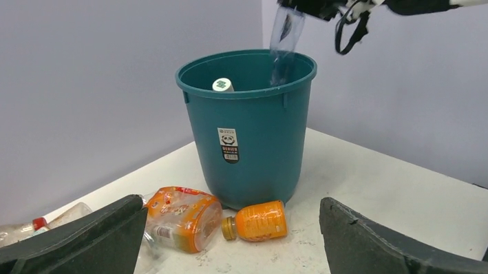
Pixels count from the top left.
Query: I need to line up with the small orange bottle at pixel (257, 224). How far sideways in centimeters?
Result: right: 3.3
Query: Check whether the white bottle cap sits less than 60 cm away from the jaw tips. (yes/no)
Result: Yes.
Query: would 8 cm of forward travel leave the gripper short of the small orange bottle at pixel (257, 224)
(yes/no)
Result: Yes.
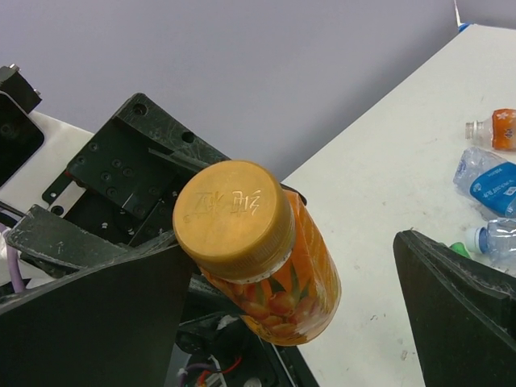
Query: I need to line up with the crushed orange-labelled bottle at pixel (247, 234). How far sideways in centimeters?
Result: left: 1.4
